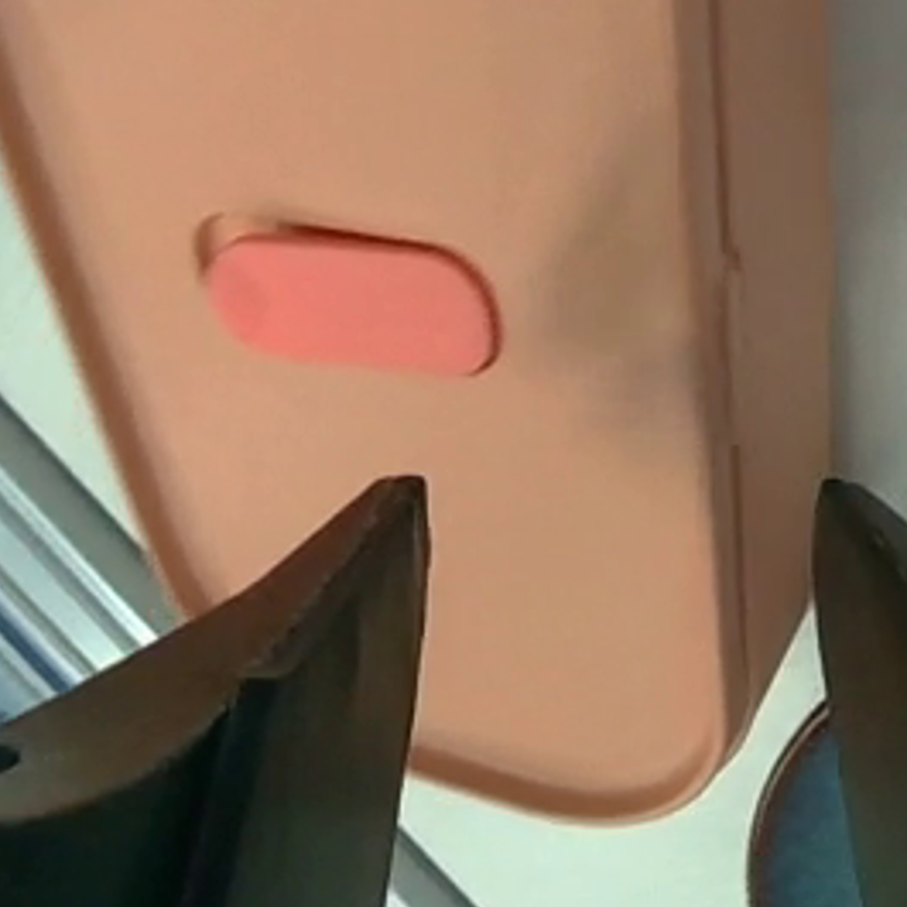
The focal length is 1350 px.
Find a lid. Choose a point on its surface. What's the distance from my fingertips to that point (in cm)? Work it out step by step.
Where the fingertips would meet: at (617, 497), depth ≈ 14.9 cm
Lid: at (343, 100), depth ≈ 15.9 cm
Ahead = object depth - fingertip depth = 15.9 - 14.9 = 1.0 cm
Right of the fingertips ≈ -3.3 cm
Down from the fingertips ≈ -4.6 cm
Straight-line distance = √(ahead² + right² + down²) = √(1.0² + (-3.3)² + (-4.6)²) = 5.7 cm
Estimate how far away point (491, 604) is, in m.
0.20
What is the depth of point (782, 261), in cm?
17.2
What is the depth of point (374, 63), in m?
0.15
